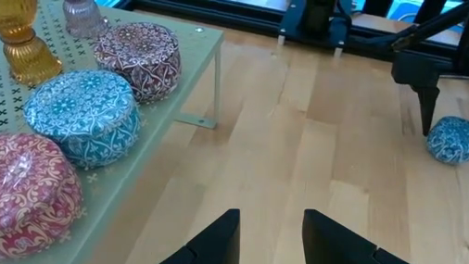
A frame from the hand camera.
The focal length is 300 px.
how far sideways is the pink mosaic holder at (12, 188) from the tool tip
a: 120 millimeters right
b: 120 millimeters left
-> b
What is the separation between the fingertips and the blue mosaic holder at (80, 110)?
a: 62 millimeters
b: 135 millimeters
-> b
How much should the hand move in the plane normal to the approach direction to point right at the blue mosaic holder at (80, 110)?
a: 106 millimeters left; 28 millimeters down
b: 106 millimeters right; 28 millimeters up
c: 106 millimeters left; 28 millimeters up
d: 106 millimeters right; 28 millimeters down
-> c
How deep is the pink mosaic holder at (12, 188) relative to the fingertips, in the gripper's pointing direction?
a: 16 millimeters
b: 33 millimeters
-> b
